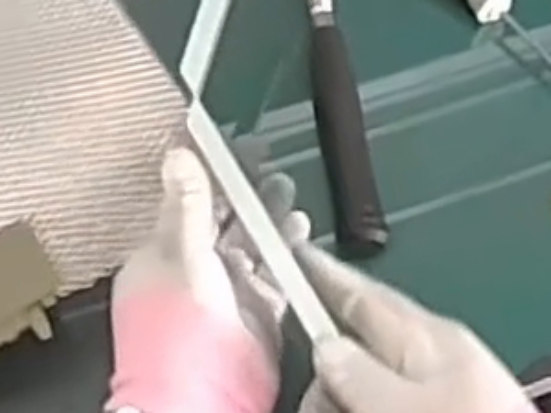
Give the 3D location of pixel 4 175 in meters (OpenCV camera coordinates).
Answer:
(-0.131, -0.015, 0.565)

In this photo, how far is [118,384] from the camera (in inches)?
19.41

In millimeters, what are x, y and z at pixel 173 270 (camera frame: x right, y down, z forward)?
(-43, 27, 503)

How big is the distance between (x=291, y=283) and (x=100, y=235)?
9.1 centimetres

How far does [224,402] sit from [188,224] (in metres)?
0.080

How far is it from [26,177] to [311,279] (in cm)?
14.9

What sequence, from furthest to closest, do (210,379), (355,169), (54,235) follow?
(355,169)
(54,235)
(210,379)

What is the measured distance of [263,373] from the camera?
507 mm

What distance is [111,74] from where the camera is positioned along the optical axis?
57.9 centimetres

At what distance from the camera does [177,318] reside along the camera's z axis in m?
0.494

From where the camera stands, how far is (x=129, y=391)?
48.4 cm

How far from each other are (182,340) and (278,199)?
9.9cm

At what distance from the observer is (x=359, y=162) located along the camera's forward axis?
2.004ft

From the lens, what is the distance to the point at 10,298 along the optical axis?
53.2cm

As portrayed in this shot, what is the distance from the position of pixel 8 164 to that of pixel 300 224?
14.4 cm

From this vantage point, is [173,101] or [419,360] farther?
[173,101]

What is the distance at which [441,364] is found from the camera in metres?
0.483

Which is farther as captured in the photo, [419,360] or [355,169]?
[355,169]

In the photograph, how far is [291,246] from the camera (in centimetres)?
53.1

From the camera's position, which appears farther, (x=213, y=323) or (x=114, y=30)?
(x=114, y=30)

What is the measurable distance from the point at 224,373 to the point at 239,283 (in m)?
0.082

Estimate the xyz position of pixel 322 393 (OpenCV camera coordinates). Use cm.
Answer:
(2.0, 7.9, 51.0)

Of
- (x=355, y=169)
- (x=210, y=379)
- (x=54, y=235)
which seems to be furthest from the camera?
(x=355, y=169)
